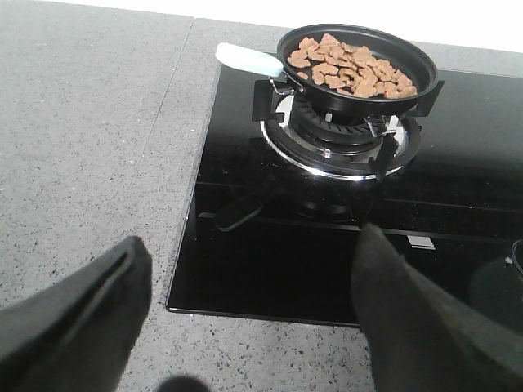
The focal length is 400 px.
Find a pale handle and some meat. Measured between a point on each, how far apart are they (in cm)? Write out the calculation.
Pale handle: at (239, 57), depth ≈ 32.9 cm
Meat: at (349, 69), depth ≈ 43.0 cm
Offset in the image plane ≈ 11.3 cm
Depth offset = 43.0 − 32.9 = 10.1 cm
Distance = √(offset in the image plane² + depth offset²) = √(11.3² + 10.1²) = 15.2 cm
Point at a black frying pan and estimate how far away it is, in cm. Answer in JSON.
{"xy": [405, 56], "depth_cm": 45.4}
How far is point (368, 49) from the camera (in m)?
0.474
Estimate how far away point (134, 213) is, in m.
0.361
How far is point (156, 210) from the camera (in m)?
0.366
